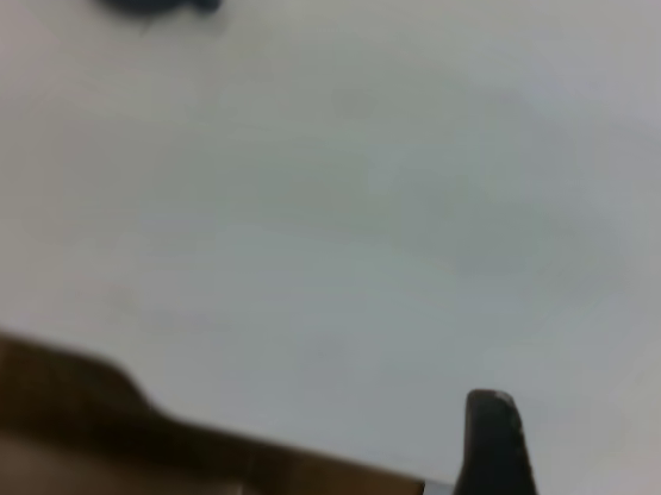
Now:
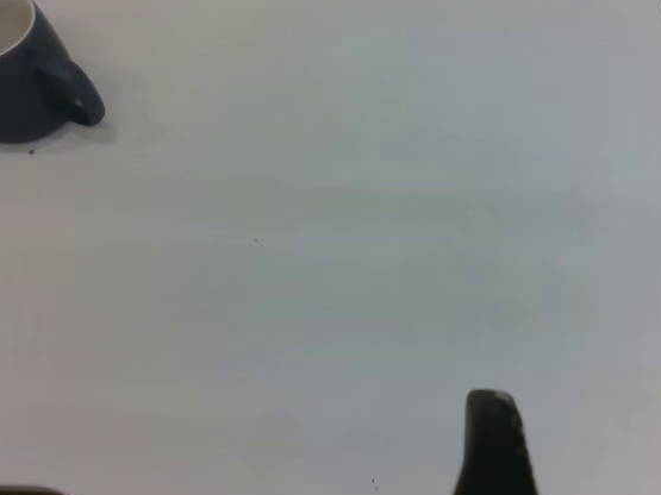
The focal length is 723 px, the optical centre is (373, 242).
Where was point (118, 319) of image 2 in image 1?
[204, 207]
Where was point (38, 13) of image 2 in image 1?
out of view
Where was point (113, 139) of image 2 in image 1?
[225, 27]
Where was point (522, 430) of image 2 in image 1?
on the gripper
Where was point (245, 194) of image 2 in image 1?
[343, 108]
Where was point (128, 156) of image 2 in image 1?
[237, 47]
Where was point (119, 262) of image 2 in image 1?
[213, 152]
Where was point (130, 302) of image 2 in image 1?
[217, 193]
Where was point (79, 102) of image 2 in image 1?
out of view
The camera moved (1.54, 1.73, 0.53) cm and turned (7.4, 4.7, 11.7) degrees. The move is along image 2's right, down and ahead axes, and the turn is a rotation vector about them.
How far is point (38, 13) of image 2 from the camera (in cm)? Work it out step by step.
In image 1: out of view, so can't triangulate
Depth: about 50.1 cm
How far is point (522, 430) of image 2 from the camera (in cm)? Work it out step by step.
In image 1: it moves with the camera, so can't triangulate
Depth: about 46.8 cm
